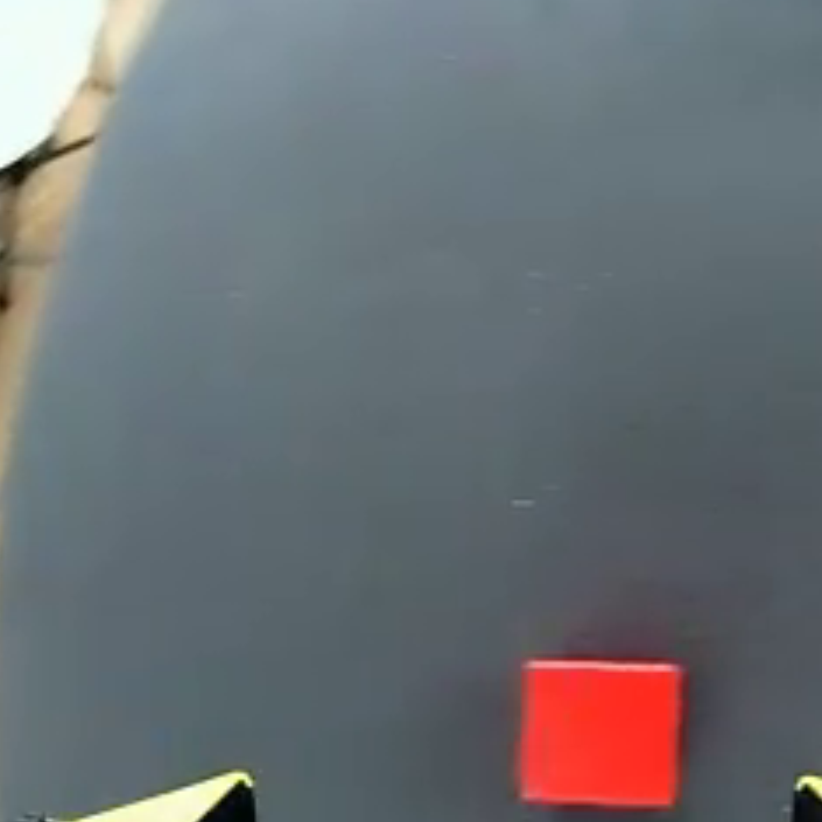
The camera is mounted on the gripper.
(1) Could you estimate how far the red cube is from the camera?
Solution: 14.9 centimeters
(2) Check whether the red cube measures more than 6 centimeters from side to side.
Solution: Nope
